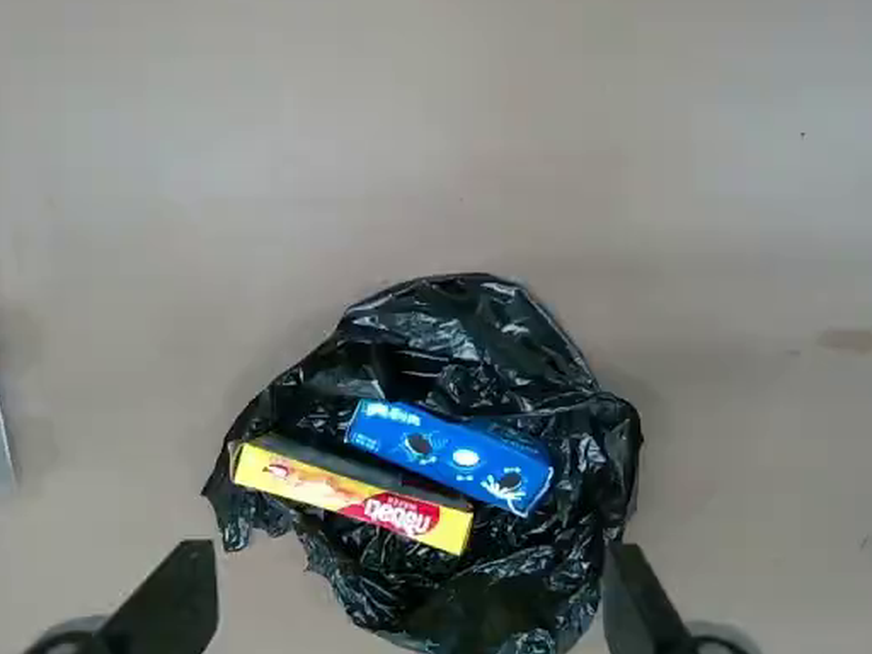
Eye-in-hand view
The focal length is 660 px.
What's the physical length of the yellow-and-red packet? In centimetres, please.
20.4
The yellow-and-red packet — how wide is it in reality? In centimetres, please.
4.6
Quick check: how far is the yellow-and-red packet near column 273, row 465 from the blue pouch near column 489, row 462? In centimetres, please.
18.1
